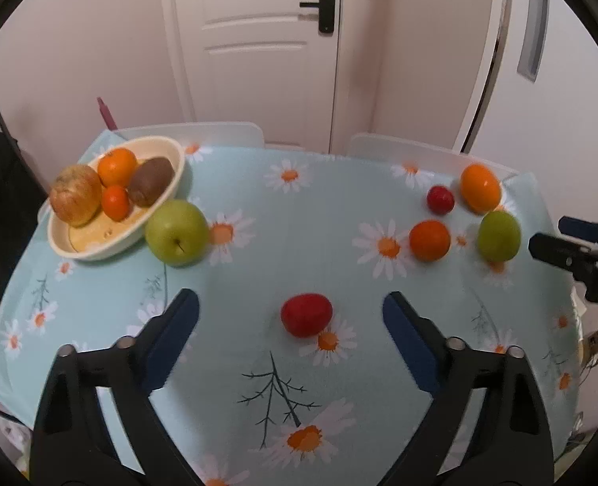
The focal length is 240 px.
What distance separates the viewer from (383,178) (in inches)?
10.34

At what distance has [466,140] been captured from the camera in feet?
0.975

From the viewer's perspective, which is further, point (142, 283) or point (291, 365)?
point (142, 283)

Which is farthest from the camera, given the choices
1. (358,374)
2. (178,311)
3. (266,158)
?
(266,158)

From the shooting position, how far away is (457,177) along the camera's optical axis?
0.267 metres

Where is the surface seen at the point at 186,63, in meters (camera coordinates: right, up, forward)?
(-0.554, 0.873, 0.861)

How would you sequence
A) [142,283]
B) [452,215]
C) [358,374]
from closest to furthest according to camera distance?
1. [358,374]
2. [142,283]
3. [452,215]

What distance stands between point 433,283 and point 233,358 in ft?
0.558

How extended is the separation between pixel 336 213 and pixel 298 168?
76 millimetres

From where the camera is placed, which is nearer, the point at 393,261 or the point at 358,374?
the point at 358,374

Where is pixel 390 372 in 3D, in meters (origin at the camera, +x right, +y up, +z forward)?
(0.064, -0.092, 0.146)

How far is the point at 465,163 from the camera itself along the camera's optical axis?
0.815 feet

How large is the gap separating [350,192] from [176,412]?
0.253m

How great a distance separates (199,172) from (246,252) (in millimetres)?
133

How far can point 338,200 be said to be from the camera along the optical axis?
0.241 meters

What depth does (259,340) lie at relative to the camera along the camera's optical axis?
6.32 inches

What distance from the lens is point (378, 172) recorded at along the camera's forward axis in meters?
0.267

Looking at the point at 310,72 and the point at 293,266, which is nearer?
the point at 293,266

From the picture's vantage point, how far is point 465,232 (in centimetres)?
22.0

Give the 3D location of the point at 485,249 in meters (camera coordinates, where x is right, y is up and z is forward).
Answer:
(0.181, -0.010, 0.187)

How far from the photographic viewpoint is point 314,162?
0.273 metres

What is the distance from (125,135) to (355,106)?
1006 millimetres

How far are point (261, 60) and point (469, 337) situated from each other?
117.3 cm
